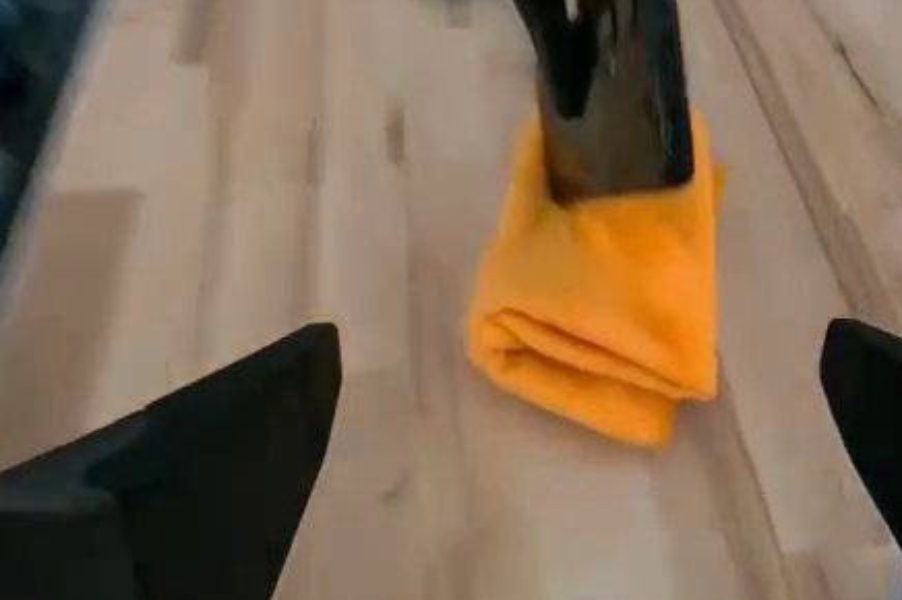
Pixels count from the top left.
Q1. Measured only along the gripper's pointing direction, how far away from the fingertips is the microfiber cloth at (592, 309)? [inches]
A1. 6.0 inches.

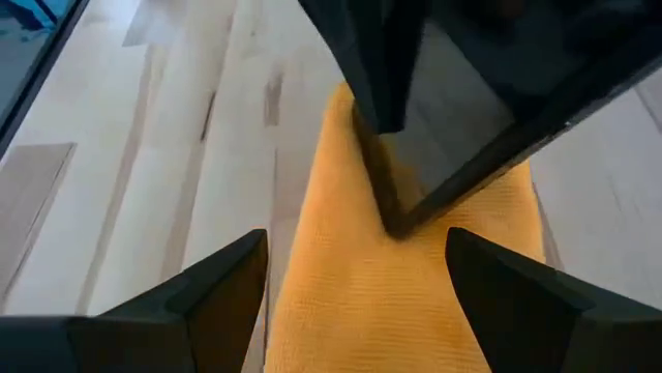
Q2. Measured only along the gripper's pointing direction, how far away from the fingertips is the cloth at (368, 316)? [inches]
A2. 0.2 inches.

